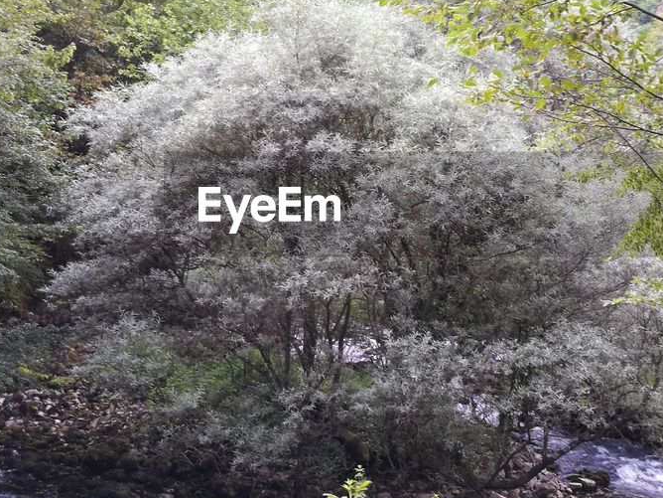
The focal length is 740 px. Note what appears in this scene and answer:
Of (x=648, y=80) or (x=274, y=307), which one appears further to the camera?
(x=274, y=307)

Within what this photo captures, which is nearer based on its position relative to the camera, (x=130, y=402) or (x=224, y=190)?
(x=224, y=190)

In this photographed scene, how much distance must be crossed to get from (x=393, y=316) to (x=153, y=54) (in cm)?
902

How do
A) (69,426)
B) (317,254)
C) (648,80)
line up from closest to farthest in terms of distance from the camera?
(648,80) < (317,254) < (69,426)

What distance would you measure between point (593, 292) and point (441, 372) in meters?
2.47

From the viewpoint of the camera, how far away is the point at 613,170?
448 cm

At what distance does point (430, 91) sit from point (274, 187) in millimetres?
2395

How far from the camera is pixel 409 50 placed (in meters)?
11.4

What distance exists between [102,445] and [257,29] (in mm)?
7759

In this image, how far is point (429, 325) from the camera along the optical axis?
372 inches

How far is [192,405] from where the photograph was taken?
935 centimetres

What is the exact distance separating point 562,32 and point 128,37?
52.6 feet

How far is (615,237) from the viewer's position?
978 centimetres

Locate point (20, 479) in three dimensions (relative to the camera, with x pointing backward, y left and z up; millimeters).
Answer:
(-9934, 4004, -2952)

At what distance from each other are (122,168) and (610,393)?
700 centimetres

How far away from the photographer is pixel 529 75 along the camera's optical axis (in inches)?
153

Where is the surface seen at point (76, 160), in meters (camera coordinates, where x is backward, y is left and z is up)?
(-11.68, 3.96, 1.39)

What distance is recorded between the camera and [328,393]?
9.25m

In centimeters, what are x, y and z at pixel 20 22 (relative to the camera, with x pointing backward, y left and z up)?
(-1144, 479, 350)

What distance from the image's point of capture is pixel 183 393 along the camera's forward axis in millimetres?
9671

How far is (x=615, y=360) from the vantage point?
854cm

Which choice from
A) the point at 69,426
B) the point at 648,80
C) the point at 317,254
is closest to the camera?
the point at 648,80
